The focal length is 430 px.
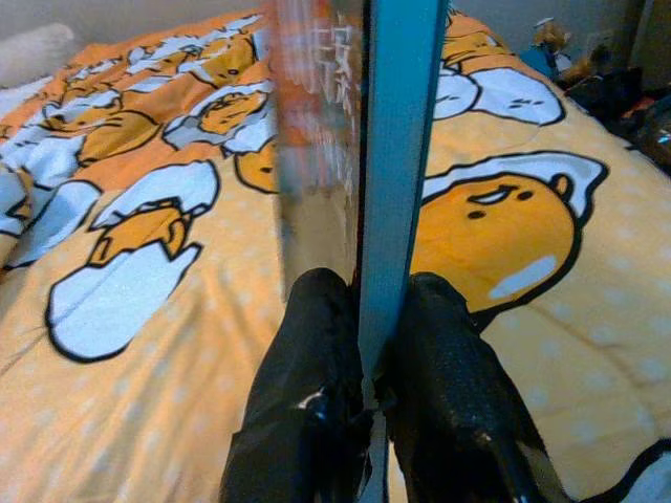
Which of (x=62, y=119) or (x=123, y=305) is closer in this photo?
(x=123, y=305)

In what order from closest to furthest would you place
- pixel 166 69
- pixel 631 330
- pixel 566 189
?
pixel 631 330 → pixel 566 189 → pixel 166 69

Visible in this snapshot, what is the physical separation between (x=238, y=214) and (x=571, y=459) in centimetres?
29.9

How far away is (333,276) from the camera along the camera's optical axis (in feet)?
0.280

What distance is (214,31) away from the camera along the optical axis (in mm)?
1013

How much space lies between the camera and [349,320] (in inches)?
2.92

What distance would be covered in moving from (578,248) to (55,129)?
79.4 cm

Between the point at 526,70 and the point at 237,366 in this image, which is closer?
the point at 237,366

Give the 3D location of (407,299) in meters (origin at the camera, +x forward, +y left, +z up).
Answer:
(0.079, -0.013, -0.009)

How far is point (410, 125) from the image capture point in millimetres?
63

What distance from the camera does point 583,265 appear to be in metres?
0.259

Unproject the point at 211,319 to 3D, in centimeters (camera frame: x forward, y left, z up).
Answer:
(29.6, 8.8, -4.9)

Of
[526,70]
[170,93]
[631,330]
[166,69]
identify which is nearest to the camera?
[631,330]

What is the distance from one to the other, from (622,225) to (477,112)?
0.187 metres

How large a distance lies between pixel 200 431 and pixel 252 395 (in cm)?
20.8

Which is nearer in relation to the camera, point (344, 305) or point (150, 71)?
point (344, 305)

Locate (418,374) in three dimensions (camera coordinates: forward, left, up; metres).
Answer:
(0.066, -0.013, -0.020)

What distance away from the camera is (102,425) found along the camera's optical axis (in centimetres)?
25.9

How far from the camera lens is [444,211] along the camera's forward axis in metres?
0.315

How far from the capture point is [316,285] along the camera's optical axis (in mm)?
81

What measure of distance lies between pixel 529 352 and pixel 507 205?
117mm

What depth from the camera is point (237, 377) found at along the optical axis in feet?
0.856

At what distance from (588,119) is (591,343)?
0.265m
